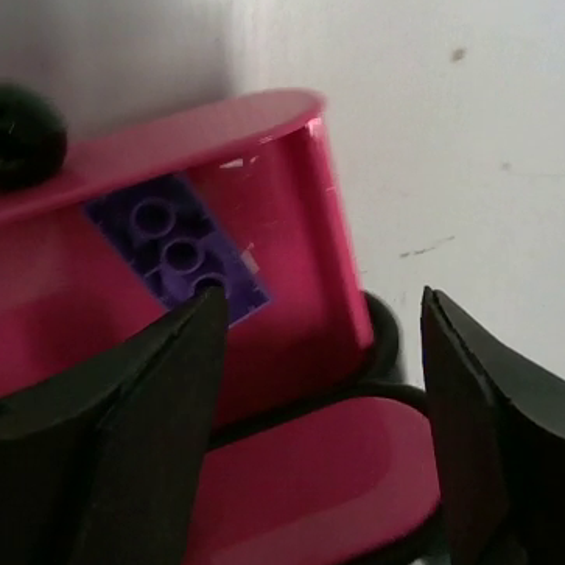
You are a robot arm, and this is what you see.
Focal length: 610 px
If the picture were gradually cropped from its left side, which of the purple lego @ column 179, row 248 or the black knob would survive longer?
the purple lego
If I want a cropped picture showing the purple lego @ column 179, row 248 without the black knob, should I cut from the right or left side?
left
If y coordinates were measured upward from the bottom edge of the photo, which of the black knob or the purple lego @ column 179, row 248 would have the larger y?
the black knob
